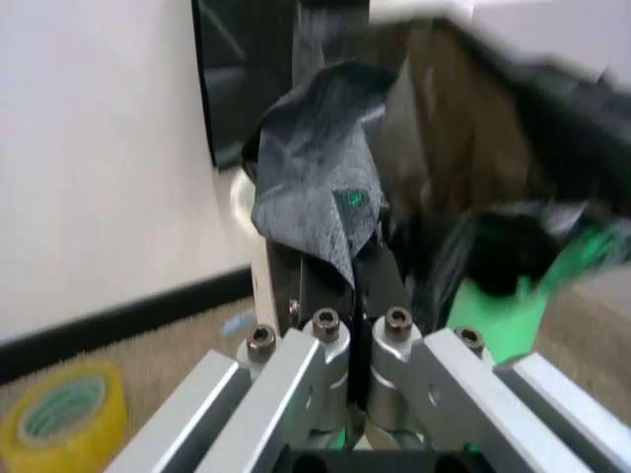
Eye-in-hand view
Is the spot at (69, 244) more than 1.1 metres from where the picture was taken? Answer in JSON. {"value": false}
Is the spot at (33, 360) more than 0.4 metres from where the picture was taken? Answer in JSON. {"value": true}
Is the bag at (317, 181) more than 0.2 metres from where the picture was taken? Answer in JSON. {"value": false}
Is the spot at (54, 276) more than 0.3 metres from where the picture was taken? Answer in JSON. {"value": true}
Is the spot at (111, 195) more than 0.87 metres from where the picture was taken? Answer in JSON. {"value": false}
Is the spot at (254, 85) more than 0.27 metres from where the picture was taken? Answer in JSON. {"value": true}
